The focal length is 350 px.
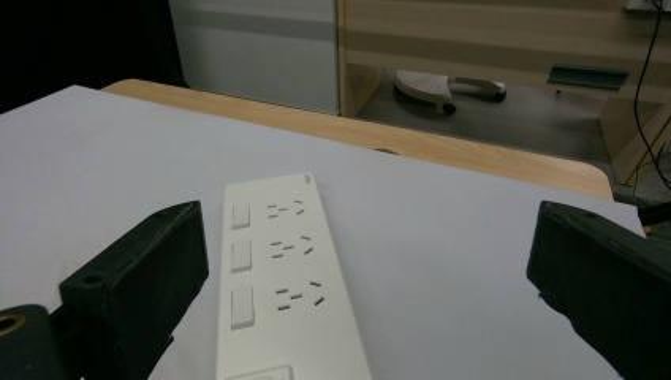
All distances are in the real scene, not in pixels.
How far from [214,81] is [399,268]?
5.787 feet

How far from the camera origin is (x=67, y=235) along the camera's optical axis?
1.021 ft

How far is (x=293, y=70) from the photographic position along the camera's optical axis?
5.124 ft

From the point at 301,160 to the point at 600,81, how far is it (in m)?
1.25

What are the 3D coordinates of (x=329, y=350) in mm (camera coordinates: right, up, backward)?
(-3, -93, -198)

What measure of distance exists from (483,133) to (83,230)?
161.6 centimetres

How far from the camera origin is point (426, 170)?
1.223ft

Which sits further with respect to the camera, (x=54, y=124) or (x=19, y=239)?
(x=54, y=124)

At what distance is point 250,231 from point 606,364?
0.833ft

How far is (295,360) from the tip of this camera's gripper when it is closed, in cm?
12.6

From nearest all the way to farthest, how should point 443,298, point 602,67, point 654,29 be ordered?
point 443,298 → point 654,29 → point 602,67

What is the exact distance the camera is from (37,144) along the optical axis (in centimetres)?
43.9

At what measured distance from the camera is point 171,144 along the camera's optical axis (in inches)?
16.88

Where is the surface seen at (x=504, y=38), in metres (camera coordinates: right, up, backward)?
(0.593, 0.529, -1.198)

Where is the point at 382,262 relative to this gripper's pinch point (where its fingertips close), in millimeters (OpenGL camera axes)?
(29, -52, -165)

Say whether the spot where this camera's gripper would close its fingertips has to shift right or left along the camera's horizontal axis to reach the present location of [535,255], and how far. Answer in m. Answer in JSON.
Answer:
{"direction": "right", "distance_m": 0.045}

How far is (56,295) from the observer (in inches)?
10.27

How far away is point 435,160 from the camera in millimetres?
421

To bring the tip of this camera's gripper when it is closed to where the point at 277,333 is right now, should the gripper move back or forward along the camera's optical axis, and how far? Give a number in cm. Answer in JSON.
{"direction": "forward", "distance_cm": 9.5}

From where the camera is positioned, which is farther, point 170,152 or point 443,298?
point 170,152

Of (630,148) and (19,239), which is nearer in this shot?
(19,239)

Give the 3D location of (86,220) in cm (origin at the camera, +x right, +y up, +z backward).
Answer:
(-23.7, -3.0, -32.5)

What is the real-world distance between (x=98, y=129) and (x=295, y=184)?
33.0cm

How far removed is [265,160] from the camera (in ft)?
1.30

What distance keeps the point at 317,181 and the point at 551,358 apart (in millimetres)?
243

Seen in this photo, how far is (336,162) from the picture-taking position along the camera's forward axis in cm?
38.8

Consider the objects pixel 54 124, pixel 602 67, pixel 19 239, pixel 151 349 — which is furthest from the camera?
pixel 602 67
